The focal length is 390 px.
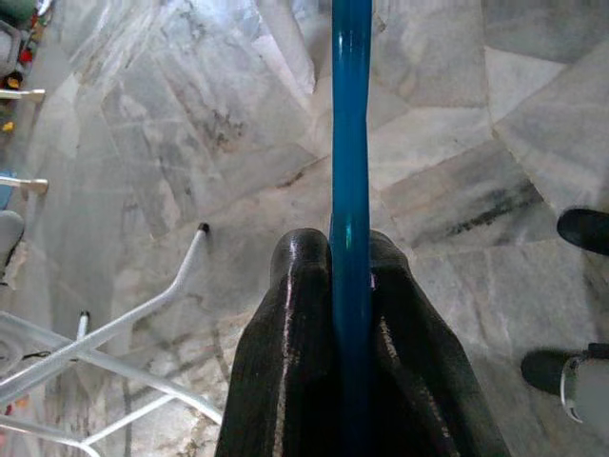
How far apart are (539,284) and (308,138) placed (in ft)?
2.016

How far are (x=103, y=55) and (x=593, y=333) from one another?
1853mm

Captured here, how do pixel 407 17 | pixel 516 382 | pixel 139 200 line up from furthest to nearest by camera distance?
pixel 139 200
pixel 407 17
pixel 516 382

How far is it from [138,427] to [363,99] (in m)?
1.260

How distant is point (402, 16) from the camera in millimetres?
963

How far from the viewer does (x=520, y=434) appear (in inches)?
26.73

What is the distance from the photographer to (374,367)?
0.061 m

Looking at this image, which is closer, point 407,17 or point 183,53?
point 407,17

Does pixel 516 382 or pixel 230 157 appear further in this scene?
pixel 230 157

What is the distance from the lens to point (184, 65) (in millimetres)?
1321

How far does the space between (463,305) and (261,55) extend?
89.0 cm

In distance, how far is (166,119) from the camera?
1.295 meters

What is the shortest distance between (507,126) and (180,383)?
1.004m

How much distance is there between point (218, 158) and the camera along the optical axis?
114.4cm

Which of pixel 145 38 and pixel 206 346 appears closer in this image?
pixel 206 346

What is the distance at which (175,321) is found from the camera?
108.5 cm

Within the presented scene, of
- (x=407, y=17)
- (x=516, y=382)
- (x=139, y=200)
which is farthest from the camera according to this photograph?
(x=139, y=200)

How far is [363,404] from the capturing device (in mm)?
61

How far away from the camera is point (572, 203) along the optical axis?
72.1 cm

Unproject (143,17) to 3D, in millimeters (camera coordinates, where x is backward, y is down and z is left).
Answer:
(-1519, -822, 651)

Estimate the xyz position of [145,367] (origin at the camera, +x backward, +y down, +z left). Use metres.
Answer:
(-1.099, 0.398, 0.466)

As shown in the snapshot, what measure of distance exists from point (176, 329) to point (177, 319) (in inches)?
1.11

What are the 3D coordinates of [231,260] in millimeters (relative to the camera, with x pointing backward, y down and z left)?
(-1043, 88, 208)
